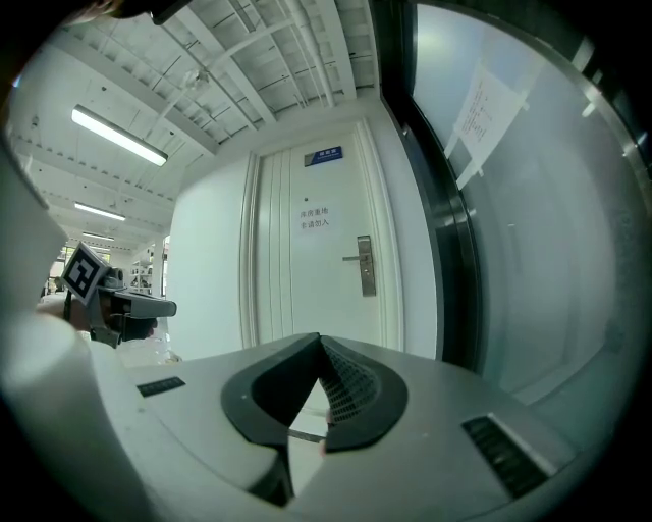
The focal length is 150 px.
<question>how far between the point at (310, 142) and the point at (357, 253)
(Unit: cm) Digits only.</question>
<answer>101.6</answer>
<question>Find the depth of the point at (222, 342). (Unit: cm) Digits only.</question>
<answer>96.2</answer>
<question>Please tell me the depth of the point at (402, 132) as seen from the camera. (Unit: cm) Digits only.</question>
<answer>80.9</answer>
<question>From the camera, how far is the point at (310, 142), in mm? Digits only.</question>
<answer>1093</answer>
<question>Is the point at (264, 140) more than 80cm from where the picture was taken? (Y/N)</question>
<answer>Y</answer>
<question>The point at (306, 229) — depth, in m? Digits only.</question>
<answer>0.973</answer>
